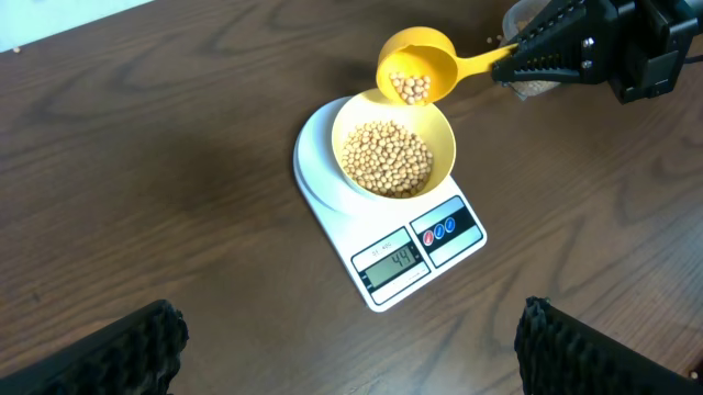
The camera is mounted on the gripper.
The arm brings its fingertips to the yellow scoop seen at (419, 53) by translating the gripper 2.0 in to the right, 2.0 in up and 9.1 in forward.
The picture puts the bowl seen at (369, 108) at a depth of 14.5 in.
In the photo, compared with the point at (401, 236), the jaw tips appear lower.
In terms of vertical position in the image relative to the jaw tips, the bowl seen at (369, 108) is further up.
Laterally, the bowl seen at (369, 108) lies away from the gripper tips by 0.6 in to the right.
